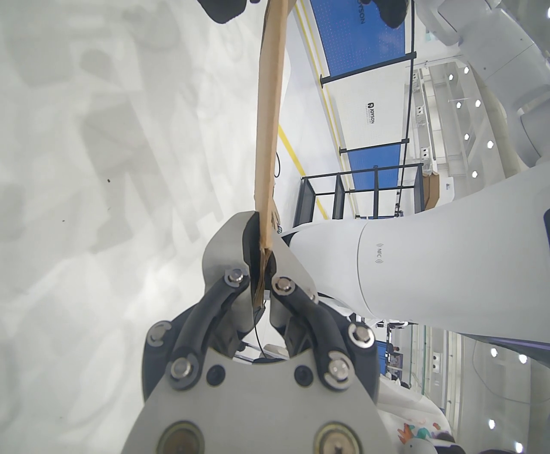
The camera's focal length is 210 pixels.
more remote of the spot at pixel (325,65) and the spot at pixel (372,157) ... The spot at pixel (372,157)
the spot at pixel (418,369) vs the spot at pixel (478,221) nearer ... The spot at pixel (478,221)
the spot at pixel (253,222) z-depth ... 0.4ft
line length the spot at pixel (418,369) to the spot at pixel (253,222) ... 18.3ft
